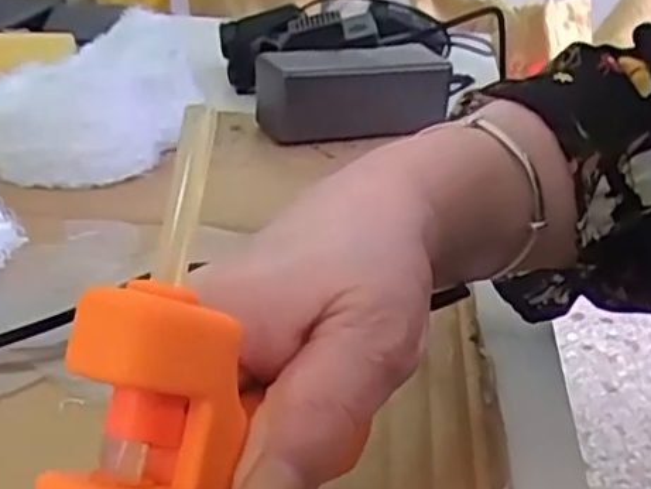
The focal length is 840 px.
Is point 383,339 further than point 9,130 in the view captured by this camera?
No

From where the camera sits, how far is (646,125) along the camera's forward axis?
315mm

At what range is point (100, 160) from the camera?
0.503 meters

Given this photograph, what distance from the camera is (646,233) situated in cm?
32.1

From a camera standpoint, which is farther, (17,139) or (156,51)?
(156,51)

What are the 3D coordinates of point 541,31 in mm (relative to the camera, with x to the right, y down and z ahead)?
(631, -619, 2493)

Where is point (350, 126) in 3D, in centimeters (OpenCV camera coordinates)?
(1.7, -8.1, 58.2)

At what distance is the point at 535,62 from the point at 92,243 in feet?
7.209

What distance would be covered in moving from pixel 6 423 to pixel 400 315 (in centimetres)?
17.9

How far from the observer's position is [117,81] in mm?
526

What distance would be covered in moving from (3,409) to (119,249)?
0.129 m

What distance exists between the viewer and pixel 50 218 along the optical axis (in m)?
0.464

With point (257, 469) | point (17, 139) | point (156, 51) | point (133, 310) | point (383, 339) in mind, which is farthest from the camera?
point (156, 51)

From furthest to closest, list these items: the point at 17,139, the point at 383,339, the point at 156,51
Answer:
the point at 156,51 → the point at 17,139 → the point at 383,339

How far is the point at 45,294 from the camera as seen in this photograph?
0.385 metres

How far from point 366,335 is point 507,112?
0.138 meters

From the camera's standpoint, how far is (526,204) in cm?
29.1

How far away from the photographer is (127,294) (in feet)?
0.517

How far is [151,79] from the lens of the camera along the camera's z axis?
53.9cm

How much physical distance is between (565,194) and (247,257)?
0.141m

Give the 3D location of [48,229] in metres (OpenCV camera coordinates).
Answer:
(-0.146, -0.008, 0.446)

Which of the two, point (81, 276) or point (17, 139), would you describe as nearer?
point (81, 276)

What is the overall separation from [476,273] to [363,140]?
0.301 metres
